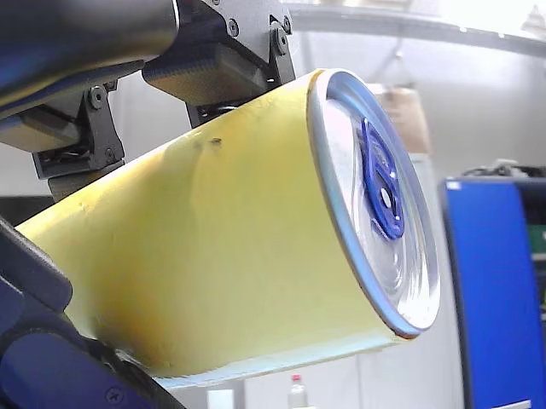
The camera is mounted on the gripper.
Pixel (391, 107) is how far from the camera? Maybe 2613 mm.
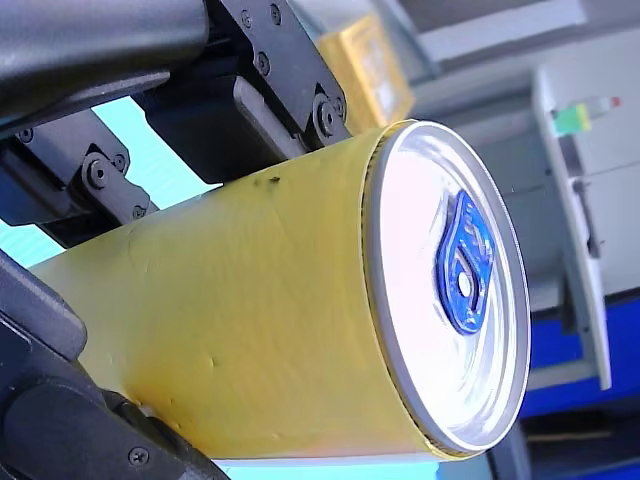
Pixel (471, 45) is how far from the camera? Maybe 2260 mm.
